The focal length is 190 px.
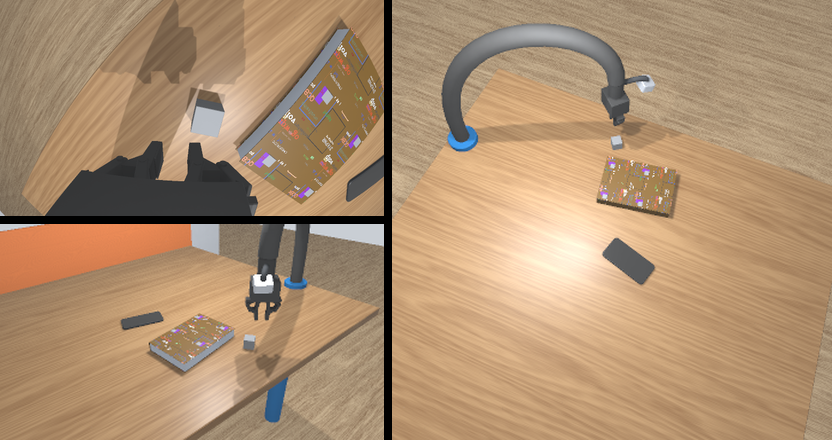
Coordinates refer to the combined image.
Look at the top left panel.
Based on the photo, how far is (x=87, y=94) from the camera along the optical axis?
229mm

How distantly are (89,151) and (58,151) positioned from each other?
0.069m

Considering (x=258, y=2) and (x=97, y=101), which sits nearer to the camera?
(x=258, y=2)

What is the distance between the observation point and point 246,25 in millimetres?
196

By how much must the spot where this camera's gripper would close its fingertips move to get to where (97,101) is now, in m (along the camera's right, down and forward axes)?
(-0.112, -0.041, 0.091)

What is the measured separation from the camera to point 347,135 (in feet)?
0.662

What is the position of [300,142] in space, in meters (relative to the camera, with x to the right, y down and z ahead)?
(0.133, 0.042, 0.206)

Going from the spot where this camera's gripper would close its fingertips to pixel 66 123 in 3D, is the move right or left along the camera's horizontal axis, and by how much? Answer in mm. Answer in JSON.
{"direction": "left", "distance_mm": 176}

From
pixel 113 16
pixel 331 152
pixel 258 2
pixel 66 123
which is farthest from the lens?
pixel 113 16

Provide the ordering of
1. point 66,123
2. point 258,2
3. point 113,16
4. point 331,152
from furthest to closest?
1. point 113,16
2. point 66,123
3. point 331,152
4. point 258,2

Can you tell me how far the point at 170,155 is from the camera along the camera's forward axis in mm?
252

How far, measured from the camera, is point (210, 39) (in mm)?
203

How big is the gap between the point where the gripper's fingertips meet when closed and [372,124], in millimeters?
287

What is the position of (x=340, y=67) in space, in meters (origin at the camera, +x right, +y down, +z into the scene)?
(0.175, -0.048, 0.175)

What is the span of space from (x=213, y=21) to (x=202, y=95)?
0.283ft

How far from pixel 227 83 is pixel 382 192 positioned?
0.515 meters

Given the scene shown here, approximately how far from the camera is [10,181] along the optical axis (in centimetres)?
153.4

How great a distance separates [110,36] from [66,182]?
3.117 ft

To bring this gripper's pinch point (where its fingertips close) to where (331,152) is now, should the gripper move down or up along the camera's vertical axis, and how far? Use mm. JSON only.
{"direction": "down", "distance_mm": 29}

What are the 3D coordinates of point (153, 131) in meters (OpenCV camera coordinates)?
(-0.050, 0.030, 0.241)

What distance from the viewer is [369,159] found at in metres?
0.248

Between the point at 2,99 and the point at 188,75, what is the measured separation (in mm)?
2028

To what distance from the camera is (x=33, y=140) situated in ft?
4.202

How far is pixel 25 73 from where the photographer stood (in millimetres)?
1094

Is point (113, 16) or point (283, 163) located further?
point (113, 16)

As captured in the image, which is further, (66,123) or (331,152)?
(66,123)

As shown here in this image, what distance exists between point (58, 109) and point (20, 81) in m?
0.490
